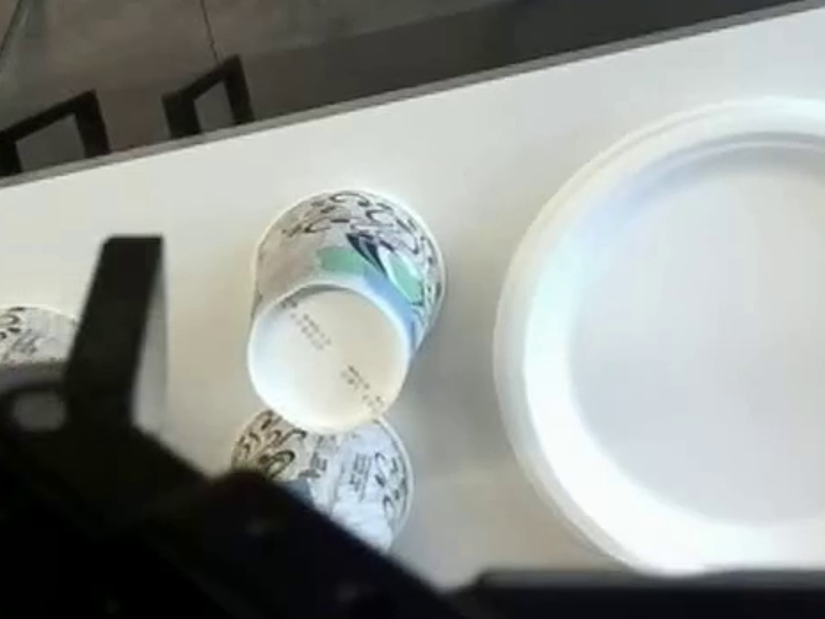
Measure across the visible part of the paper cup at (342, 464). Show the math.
Physical size ~ 8.0 cm
Endpoints: (257, 416), (409, 502)
Size in the image = sqrt((409 - 257)**2 + (502 - 416)**2) = 175 px
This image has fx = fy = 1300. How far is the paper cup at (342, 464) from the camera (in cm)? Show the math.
Depth = focal length * physical size / size in the image = 1300 * 8.0 / 175 = 59.4 cm
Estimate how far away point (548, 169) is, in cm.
57.8
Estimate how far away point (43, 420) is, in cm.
11.4
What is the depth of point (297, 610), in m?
0.084
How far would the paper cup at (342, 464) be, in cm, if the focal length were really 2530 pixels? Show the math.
Depth = focal length * physical size / size in the image = 2530 * 8.0 / 175 = 115.7 cm
